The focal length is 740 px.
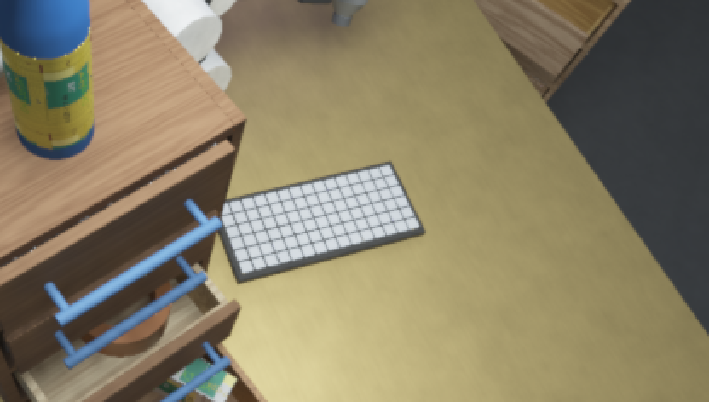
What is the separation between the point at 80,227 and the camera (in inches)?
21.21

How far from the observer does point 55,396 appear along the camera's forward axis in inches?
29.80

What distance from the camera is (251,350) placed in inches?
38.61

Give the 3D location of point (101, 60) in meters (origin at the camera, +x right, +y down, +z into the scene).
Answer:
(-0.210, -0.117, 0.604)

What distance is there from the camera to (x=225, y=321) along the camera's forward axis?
778mm

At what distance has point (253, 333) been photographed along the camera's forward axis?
99.4 cm

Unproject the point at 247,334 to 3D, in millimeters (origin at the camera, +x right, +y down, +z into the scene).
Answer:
(-144, 182, 991)

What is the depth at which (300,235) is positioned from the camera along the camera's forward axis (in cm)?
107.3

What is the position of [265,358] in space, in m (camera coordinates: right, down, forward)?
(-0.120, 0.212, 0.980)

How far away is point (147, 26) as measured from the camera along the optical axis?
636 mm

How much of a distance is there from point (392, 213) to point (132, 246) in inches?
22.75

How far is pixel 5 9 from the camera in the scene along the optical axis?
1.408ft

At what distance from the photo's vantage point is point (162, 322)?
787mm

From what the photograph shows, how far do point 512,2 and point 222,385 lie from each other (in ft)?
4.711
